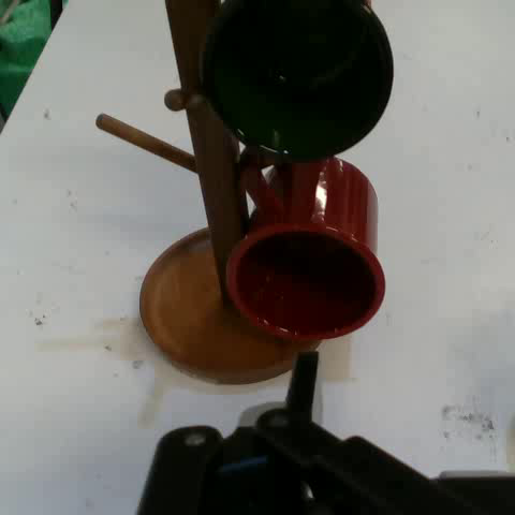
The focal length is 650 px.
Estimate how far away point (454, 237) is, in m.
0.560
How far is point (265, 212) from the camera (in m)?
0.393
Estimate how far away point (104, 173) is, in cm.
61.7
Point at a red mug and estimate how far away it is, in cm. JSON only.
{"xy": [304, 270], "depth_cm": 48.3}
